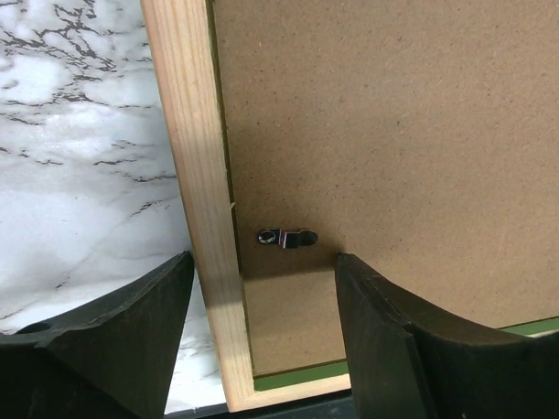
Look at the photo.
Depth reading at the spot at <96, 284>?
149 mm, roughly.

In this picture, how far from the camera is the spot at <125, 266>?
It's about 147 mm away.

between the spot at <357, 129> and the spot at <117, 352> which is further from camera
The spot at <357, 129> is the farther one.

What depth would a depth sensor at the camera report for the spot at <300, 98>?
Roughly 120 mm from the viewpoint.

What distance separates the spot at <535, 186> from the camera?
Maybe 156 mm.

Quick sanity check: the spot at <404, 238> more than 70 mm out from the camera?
yes

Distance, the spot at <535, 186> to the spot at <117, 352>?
I'd say 174 mm.

